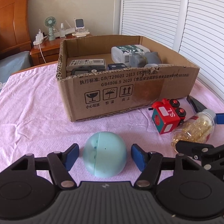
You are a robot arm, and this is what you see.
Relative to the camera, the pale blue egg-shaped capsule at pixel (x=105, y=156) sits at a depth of 0.13 m.
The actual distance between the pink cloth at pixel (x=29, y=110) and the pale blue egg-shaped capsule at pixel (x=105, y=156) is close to 0.17 m.
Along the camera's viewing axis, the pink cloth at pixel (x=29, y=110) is 0.21 m out.
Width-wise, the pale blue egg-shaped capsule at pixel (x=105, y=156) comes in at 0.05 m.
